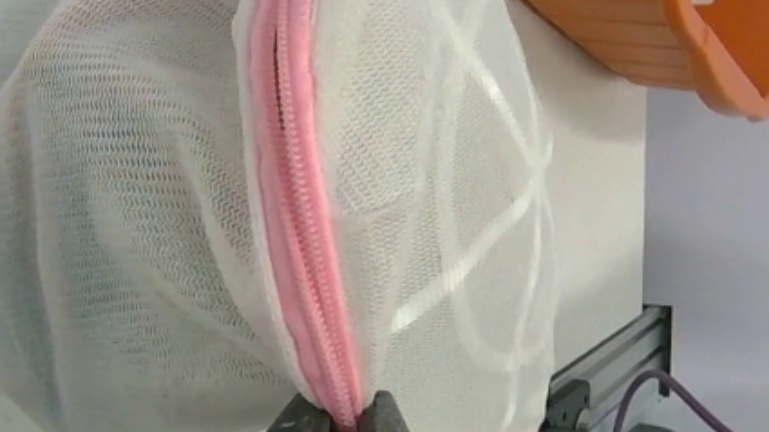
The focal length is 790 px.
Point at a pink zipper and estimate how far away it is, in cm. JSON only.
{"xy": [288, 161], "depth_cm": 12.2}
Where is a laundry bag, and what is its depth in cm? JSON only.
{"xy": [225, 219], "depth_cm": 14.6}
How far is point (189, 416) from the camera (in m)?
0.177
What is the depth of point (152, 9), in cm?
15.6
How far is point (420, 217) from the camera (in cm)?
15.1
